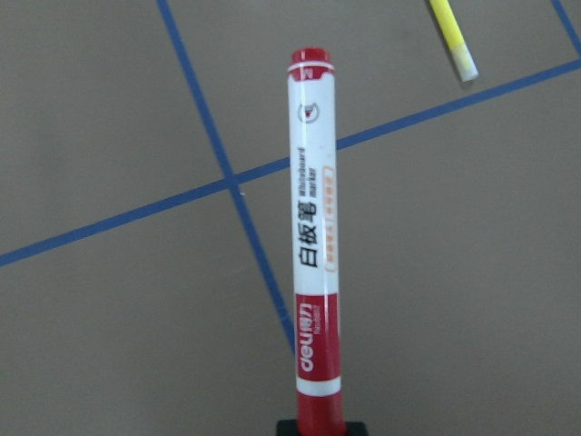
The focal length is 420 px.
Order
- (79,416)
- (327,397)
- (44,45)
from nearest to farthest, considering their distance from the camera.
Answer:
(327,397) → (79,416) → (44,45)

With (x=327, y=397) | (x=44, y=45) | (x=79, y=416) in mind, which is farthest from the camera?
(x=44, y=45)

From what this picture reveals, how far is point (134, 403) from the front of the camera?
0.379m

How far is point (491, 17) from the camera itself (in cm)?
45.3

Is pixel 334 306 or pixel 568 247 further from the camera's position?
pixel 568 247

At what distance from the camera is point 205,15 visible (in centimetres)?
43.0

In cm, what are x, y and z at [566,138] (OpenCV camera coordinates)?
(29.0, -8.6, 44.2)

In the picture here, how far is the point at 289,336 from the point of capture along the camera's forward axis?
397 mm

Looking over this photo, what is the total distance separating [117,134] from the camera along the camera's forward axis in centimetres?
40.8

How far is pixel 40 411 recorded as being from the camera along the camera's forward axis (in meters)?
0.373

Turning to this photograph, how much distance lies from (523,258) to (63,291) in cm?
44.5

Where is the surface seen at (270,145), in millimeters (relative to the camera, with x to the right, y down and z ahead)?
(-19, -73, 418)

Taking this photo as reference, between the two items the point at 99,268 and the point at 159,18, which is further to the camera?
the point at 159,18

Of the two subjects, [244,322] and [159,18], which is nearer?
[244,322]

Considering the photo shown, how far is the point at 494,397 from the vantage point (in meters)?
0.403

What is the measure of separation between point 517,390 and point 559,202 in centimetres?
19.4

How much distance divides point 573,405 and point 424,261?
0.658ft

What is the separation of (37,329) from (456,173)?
42.7 cm

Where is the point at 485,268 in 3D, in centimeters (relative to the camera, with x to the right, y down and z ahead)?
(19.3, 4.8, 41.9)

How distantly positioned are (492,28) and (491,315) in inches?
11.91

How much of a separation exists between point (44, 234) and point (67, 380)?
0.134m

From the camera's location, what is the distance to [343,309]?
0.404 meters

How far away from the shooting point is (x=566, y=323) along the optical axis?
0.417 m
